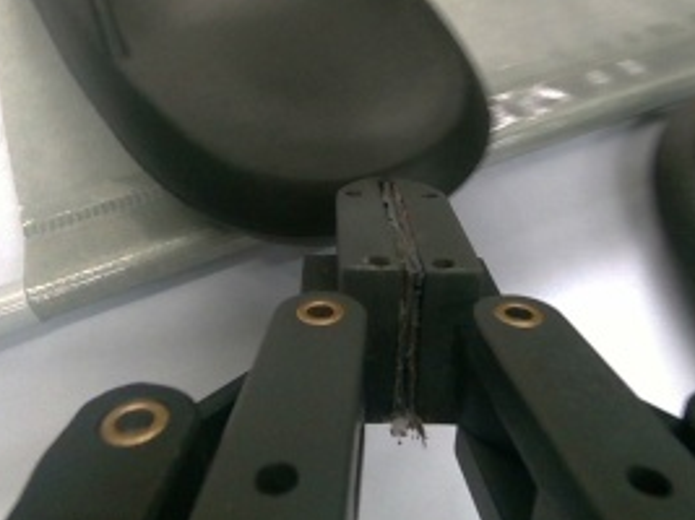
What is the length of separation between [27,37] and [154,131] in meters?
0.099

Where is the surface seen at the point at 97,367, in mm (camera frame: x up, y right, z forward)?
(-25, -57, 129)

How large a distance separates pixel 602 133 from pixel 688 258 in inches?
2.13

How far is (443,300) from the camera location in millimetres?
81

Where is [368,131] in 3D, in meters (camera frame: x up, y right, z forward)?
(0.028, 0.005, 0.124)

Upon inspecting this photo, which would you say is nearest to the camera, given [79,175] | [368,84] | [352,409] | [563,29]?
[352,409]

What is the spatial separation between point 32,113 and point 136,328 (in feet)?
0.266

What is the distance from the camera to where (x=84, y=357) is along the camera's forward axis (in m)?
0.130

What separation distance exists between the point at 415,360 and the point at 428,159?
0.053 metres

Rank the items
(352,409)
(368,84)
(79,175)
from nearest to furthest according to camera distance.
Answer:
(352,409), (368,84), (79,175)

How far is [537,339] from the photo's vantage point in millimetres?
71

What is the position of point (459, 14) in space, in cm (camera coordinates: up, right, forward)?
(8.8, 4.0, 19.9)

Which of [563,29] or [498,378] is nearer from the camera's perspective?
[498,378]

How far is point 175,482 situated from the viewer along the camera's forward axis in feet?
0.182

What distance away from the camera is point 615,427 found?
57 millimetres

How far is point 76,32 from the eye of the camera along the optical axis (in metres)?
0.138

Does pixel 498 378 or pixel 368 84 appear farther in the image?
pixel 368 84

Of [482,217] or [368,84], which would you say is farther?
[482,217]

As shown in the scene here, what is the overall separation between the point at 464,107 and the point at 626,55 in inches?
3.68

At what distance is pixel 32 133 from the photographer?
0.162m

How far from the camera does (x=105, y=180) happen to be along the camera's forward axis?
0.153 m

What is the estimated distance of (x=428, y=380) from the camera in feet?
0.277

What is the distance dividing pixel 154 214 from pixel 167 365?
0.132 ft
